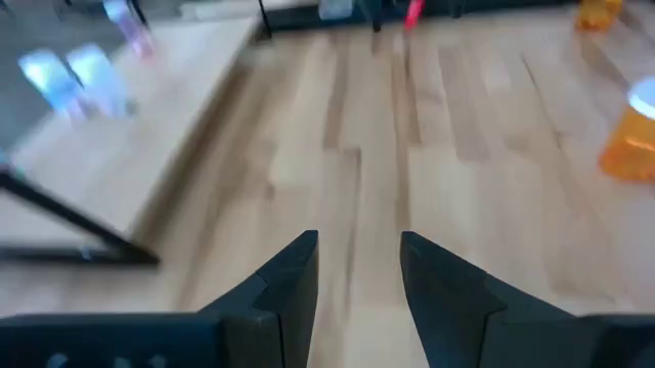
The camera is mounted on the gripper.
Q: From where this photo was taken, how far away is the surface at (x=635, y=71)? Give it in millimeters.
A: 337 millimeters
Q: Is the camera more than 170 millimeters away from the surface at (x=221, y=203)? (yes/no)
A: yes
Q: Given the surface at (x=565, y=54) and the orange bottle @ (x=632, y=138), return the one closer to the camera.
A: the orange bottle @ (x=632, y=138)
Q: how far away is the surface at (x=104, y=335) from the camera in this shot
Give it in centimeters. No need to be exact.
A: 4 centimeters
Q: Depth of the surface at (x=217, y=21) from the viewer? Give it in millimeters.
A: 489 millimeters
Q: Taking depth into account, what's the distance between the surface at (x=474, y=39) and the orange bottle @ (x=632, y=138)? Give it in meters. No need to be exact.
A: 0.25 meters
